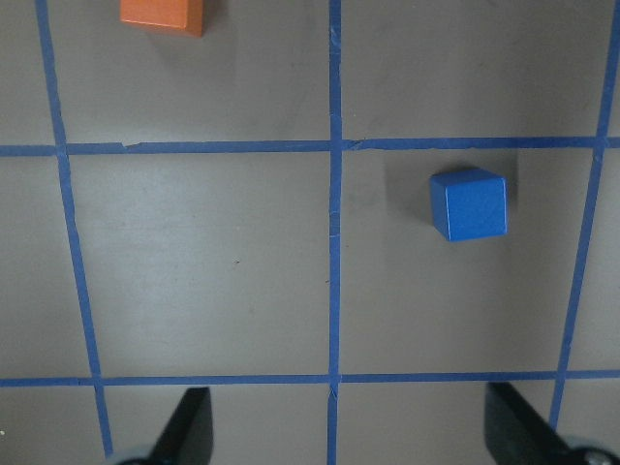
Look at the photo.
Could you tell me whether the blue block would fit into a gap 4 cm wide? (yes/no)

no

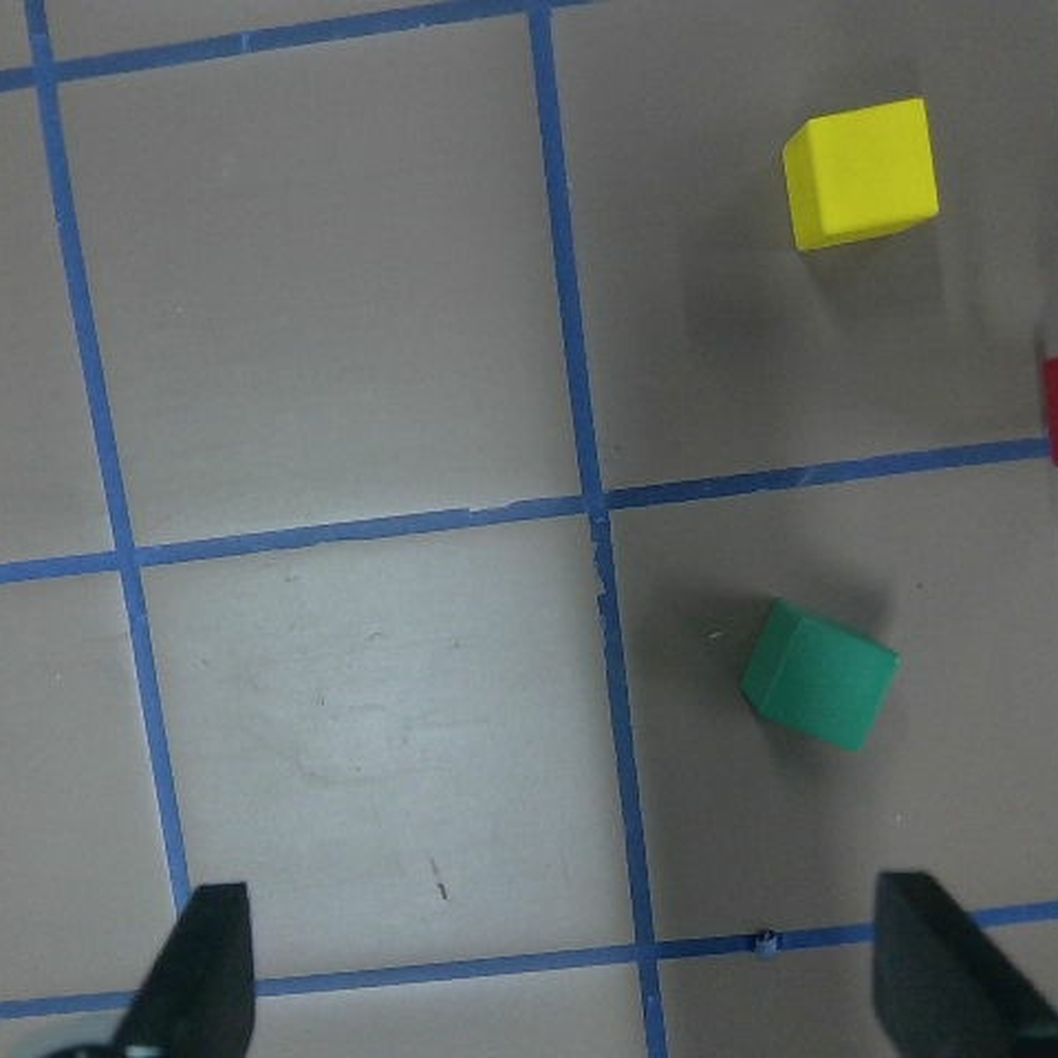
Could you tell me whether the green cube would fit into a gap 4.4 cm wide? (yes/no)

no

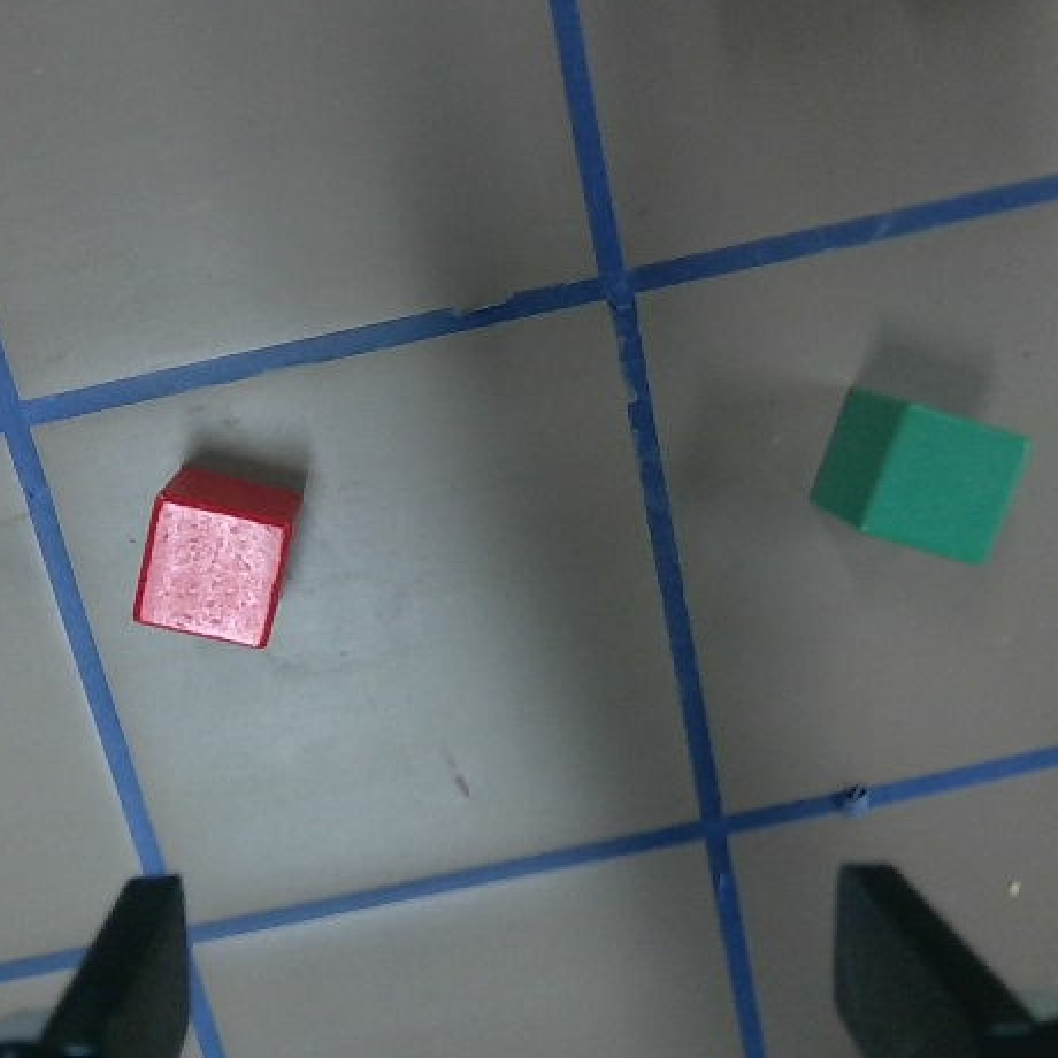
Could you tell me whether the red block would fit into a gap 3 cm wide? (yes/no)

no

